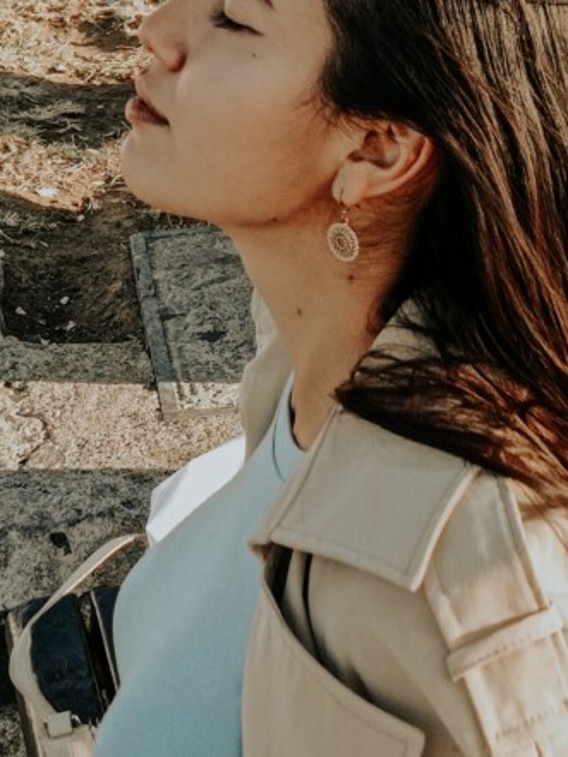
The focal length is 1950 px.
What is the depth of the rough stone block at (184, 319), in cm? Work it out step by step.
Edge pixels: (186, 227), (211, 410)
Actual size ≈ 35.9 cm
Apparent size = sqrt((211 - 186)^2 + (410 - 227)^2) = 185 px
Depth = focal length * actual size / apparent size = 1950 * 35.9 / 185 = 378.4 cm
